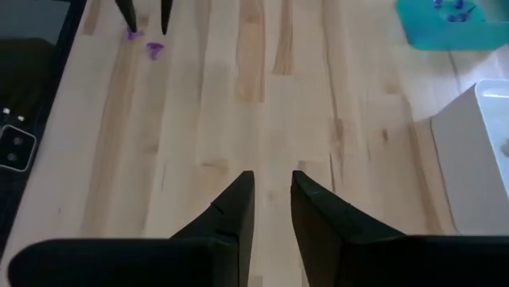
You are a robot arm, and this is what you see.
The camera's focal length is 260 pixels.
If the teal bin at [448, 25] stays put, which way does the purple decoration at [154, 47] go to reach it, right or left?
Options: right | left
right
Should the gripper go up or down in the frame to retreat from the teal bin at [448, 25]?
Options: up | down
down
